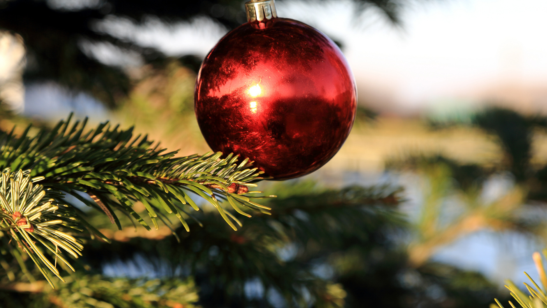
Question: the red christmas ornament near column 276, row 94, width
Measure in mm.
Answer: Approximately 60 mm

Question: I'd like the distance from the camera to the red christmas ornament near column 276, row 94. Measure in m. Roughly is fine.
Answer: Approximately 0.21 m

